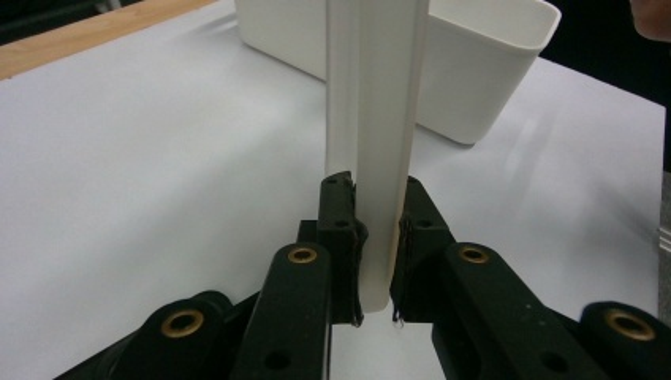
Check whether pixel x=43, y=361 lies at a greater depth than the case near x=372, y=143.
Yes.
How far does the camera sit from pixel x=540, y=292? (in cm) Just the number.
21.5
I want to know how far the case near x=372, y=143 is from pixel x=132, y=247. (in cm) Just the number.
18.8
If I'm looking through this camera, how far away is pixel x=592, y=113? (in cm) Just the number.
35.3
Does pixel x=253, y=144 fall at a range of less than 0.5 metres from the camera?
Yes.
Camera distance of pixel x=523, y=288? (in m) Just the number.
0.063
